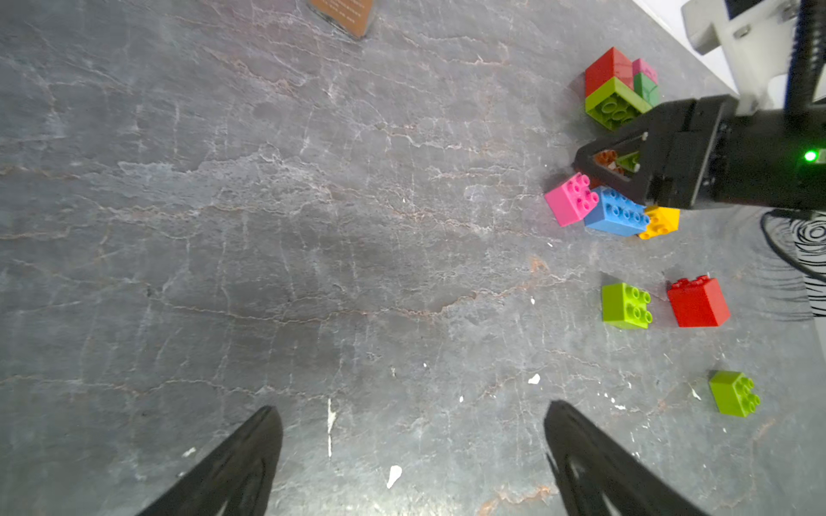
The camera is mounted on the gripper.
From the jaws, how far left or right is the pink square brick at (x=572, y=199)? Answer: I'd say 13.6cm to the right.
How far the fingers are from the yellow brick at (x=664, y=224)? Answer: Estimated at 32.4cm.
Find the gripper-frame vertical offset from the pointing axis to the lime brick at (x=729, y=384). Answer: Shift 15.2cm down.
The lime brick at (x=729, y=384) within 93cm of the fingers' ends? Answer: Yes.
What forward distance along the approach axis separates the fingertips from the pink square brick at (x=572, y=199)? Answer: About 17.6cm along the axis.
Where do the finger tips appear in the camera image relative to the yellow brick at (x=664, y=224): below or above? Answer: The finger tips appear below the yellow brick at (x=664, y=224) in the camera image.
